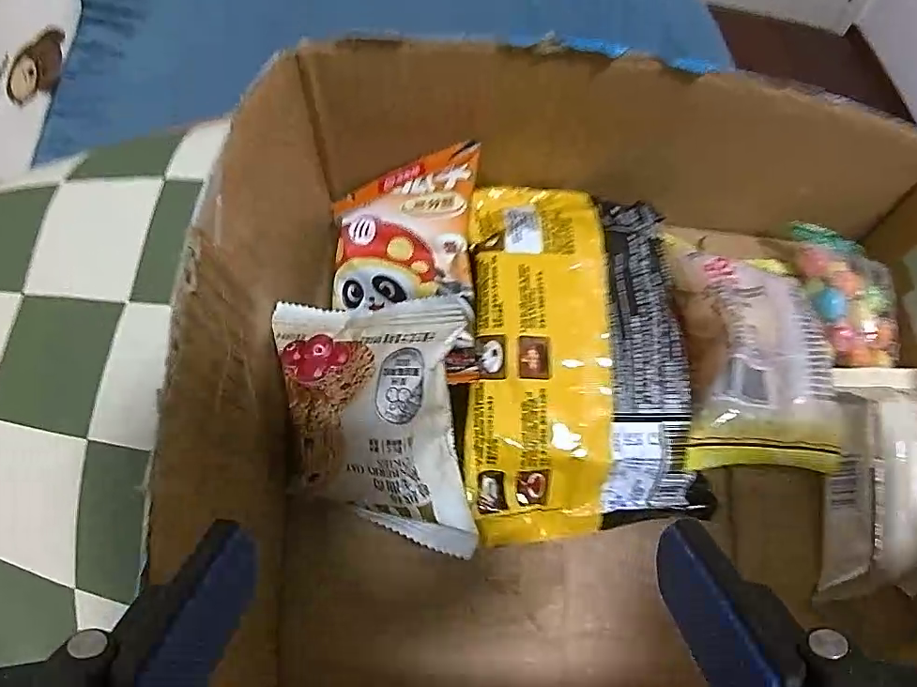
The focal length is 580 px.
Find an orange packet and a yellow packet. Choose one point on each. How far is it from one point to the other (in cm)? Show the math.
Orange packet: at (405, 229), depth ≈ 22.2 cm
Yellow packet: at (541, 399), depth ≈ 21.2 cm
Gap across the image ≈ 8.4 cm
Depth gap = 22.2 - 21.2 = 1.0 cm
Total distance = √(gap across the image² + depth gap²) = √(8.4² + 1.0²) = 8.5 cm
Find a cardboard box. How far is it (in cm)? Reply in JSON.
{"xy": [389, 674], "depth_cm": 20.3}
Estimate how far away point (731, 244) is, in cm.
28.0
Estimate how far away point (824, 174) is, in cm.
23.2
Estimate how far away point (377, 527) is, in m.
0.224
